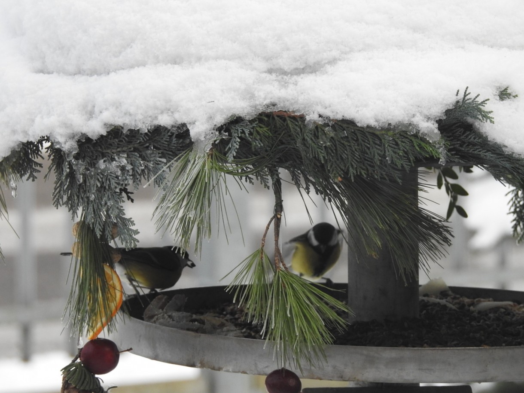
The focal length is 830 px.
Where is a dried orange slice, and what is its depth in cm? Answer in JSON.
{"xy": [107, 302], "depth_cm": 74.5}
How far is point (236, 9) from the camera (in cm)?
65.9
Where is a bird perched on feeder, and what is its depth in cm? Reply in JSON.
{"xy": [150, 266], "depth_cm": 93.0}
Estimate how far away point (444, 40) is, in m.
0.674
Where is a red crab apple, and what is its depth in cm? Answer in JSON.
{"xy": [99, 355], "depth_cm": 74.1}
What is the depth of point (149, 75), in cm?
65.2
